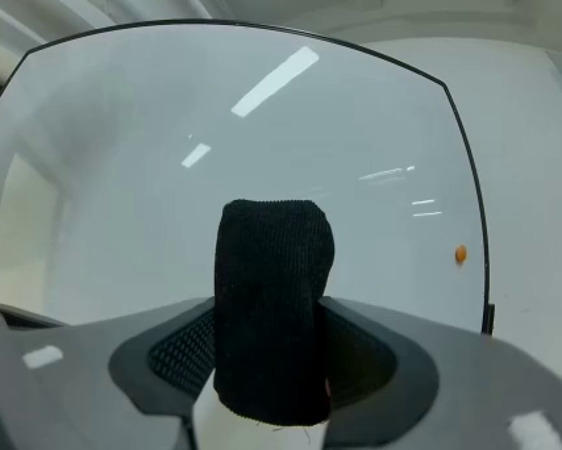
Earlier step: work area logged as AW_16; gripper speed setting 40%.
The surface at (195, 192) or the surface at (202, 319), farther from camera? Reply in plain English.
Answer: The surface at (195, 192) is further away.
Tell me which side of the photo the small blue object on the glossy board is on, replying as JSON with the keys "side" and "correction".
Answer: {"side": "right", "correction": "The small object is orange, not blue."}
Tell me the distance between the camera and the spot @ (273, 291). Reply in plain English.
Answer: The camera is 4.0 inches from the spot @ (273, 291).
Which object, the surface at (284, 23) or the whiteboard @ (245, 115), has more distance to the camera? Reply in plain English.
Answer: Looks like the surface at (284, 23).
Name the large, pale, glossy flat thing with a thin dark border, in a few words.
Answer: A whiteboard-like panel
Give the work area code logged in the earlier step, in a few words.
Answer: AW_16
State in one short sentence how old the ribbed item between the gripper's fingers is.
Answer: I can't tell its age from the photo.
